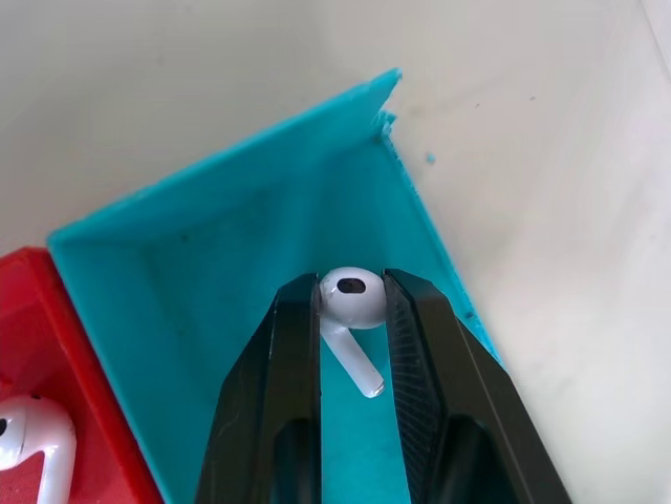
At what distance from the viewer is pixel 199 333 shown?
10.8cm

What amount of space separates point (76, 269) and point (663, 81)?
0.162m

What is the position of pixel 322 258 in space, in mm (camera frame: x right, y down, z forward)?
(-2, 2, 109)

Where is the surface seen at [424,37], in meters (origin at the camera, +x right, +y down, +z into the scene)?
(0.027, -0.060, 0.114)

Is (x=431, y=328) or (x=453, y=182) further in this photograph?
(x=453, y=182)

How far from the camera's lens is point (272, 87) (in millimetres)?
112

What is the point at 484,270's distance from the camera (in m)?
0.115

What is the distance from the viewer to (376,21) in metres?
0.113

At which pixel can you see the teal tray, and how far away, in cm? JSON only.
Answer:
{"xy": [199, 261], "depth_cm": 11.0}

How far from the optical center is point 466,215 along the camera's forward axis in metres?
0.114

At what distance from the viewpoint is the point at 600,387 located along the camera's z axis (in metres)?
0.120

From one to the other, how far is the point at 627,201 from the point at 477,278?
51mm

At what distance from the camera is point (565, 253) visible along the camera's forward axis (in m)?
0.118

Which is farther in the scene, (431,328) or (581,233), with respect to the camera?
(581,233)

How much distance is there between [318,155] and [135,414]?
0.069 meters

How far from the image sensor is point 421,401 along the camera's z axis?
0.216 ft

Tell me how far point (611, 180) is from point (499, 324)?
54 millimetres
